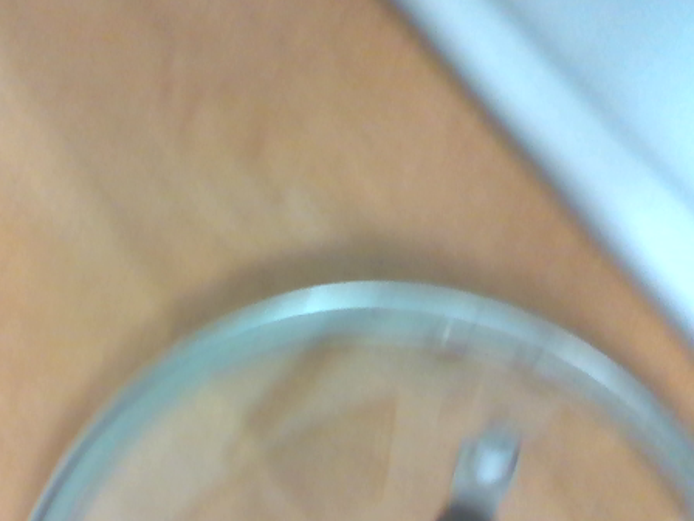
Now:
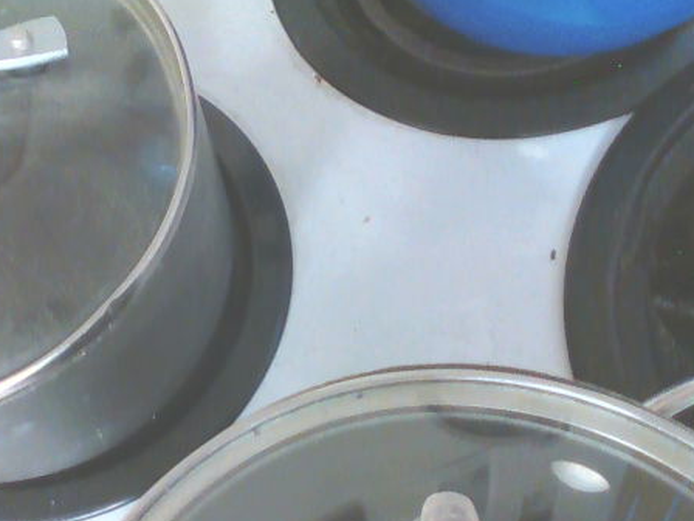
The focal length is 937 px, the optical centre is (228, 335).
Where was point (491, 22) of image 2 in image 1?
out of view
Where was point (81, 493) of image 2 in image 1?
out of view
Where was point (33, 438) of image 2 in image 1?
out of view
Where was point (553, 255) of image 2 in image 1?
out of view
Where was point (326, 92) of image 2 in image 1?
out of view
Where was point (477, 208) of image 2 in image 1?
out of view
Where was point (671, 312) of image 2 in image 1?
out of view
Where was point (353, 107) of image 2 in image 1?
out of view
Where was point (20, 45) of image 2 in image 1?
out of view
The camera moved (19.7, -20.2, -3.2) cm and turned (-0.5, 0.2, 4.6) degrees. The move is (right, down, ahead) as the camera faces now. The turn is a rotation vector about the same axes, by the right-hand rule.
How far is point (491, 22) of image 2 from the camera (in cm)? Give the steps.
Same point in image 1: out of view, so can't triangulate
Depth: about 32.9 cm
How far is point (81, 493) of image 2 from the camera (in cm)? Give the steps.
Same point in image 1: out of view, so can't triangulate
Depth: about 31.9 cm
